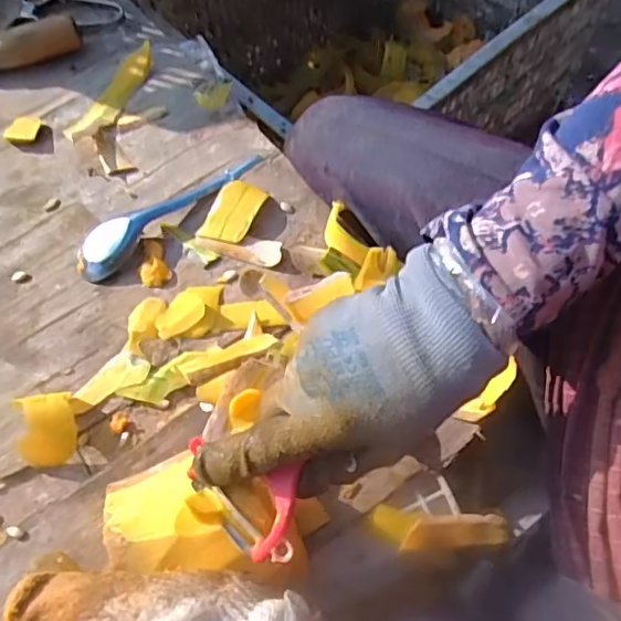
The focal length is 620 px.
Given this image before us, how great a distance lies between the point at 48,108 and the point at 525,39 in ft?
1.653

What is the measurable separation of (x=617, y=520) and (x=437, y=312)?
0.440 feet

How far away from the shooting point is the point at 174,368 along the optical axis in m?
0.431

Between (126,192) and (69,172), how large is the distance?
5.4cm

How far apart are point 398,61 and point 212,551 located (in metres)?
0.843

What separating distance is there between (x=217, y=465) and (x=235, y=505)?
0.097 feet

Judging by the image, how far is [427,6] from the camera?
1035mm

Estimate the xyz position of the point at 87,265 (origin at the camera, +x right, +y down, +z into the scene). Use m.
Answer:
(-0.168, -0.034, 0.465)

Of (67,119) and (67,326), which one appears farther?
(67,119)

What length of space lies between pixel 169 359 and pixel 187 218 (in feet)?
0.384

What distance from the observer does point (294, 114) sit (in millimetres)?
943

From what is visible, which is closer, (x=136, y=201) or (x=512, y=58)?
(x=136, y=201)

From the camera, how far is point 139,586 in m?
0.282

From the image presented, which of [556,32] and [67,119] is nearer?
[67,119]

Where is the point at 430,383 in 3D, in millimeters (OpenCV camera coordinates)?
(56, 34, 289)

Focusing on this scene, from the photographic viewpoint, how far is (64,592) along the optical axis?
277 mm

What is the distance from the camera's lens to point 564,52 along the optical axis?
2.678ft

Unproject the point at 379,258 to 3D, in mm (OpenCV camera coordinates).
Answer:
(49, -37, 434)

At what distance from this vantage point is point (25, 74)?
0.560 metres

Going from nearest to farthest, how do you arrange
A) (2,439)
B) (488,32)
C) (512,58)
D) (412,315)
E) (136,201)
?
(412,315)
(2,439)
(136,201)
(512,58)
(488,32)

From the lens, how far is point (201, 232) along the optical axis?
0.474 metres

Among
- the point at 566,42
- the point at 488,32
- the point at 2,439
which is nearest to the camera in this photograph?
the point at 2,439

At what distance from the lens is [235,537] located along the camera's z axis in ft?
1.011
